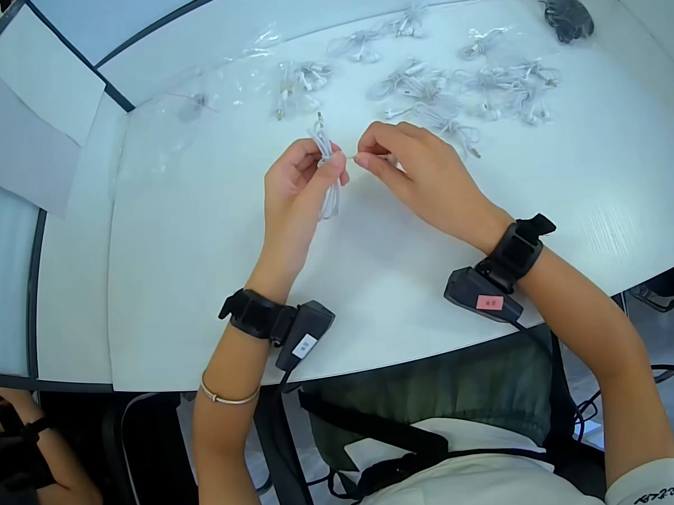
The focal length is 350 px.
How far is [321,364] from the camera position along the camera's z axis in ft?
1.075

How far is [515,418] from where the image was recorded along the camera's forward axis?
0.353 metres

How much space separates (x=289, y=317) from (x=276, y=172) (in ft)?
0.415

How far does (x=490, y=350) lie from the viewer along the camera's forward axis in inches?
16.45

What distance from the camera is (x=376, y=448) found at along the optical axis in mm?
378

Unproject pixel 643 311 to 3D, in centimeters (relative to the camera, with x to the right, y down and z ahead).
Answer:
(83.8, 18.5, 66.5)

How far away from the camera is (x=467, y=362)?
0.421m

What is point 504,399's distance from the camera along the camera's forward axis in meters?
0.368

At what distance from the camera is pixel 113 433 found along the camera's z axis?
459mm

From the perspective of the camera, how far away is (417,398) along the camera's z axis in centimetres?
39.5

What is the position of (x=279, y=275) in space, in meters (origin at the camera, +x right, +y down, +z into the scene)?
(-0.047, 0.019, 0.281)

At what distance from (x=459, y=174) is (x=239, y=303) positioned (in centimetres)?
21.4

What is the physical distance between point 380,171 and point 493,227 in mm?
108

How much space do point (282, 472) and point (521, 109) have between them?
514 millimetres

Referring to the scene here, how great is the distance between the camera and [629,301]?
69.1cm

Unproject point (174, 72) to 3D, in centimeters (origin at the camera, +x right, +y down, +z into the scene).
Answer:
(-28.5, -30.0, 48.5)

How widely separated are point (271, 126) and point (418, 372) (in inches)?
14.49
